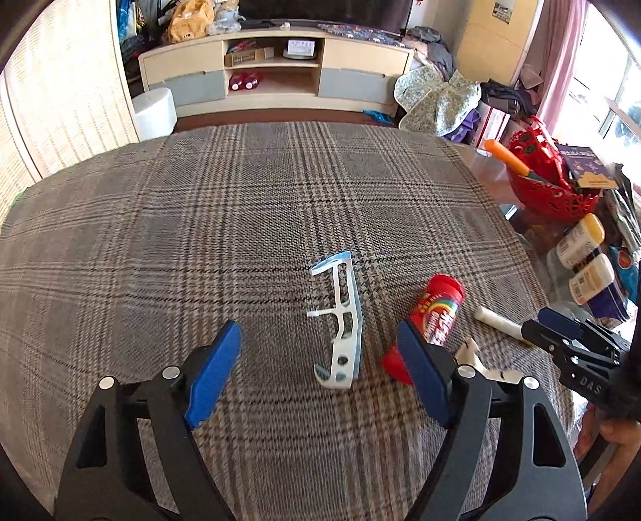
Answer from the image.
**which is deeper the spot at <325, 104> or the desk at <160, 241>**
The spot at <325, 104>.

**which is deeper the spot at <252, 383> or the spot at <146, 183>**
The spot at <146, 183>.

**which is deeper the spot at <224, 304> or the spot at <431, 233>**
The spot at <431, 233>.

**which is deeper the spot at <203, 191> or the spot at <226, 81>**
The spot at <226, 81>.

